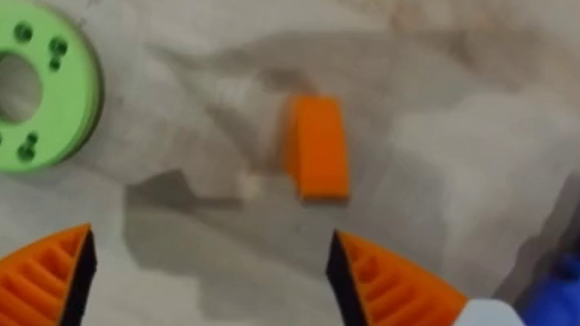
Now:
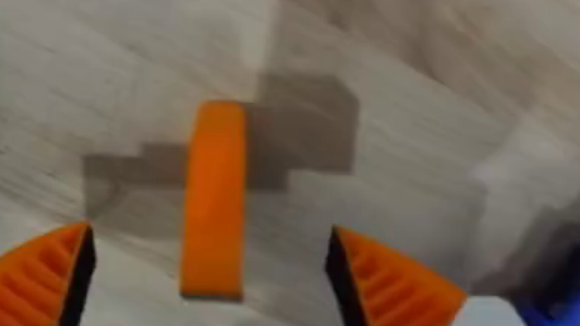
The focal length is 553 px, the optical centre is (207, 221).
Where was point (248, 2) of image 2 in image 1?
[326, 17]
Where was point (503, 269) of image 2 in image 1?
[542, 232]
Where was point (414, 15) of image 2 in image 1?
[452, 22]
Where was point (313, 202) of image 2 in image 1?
[381, 178]
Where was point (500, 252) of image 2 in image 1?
[541, 216]
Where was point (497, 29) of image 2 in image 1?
[516, 30]
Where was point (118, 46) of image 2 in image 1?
[225, 54]
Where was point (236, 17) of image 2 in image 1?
[316, 28]
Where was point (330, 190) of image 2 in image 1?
[395, 167]
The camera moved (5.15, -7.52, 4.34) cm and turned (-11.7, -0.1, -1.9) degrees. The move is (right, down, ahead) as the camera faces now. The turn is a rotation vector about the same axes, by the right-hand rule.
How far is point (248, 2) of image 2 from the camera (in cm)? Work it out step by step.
Same point in image 1: (326, 17)
Lens distortion: small
With the camera's turn undone = (326, 17) rotated by (11.7, 0.1, 1.9) degrees = (349, -119)
Shift in y = -119 - 2 = -121 px
Pixels from centre = -119 - 221 = -340 px
Depth = (focal length * move down - pixels from centre * move ahead) / shift = (553 * (-7.52) - (-340) * 4.34) / (-121) = (-4158.56 - (-1475.6)) / (-121) = -2682.96 / (-121) = 22.2 cm
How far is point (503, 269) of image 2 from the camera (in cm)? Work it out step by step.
Same point in image 1: (542, 232)
Lens distortion: small
With the camera's turn undone = (542, 232) rotated by (11.7, 0.1, 1.9) degrees = (550, 129)
Shift in y = 129 - 269 = -140 px
Pixels from centre = 129 - 221 = -92 px
Depth = (focal length * move down - pixels from centre * move ahead) / shift = (553 * (-7.52) - (-92) * 4.34) / (-140) = (-4158.56 - (-399.28)) / (-140) = -3759.28 / (-140) = 26.9 cm
